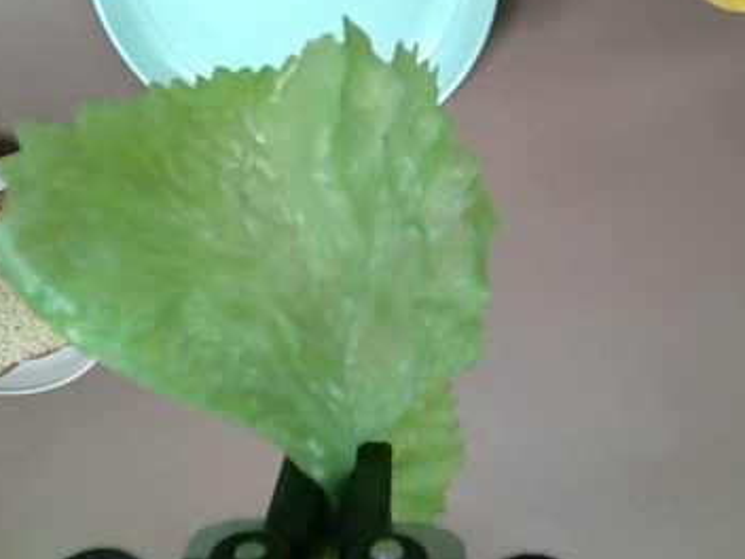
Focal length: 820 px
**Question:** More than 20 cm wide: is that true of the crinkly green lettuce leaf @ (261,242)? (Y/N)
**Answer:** N

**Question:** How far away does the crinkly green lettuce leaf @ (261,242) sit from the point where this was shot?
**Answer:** The crinkly green lettuce leaf @ (261,242) sits about 5.7 in away.

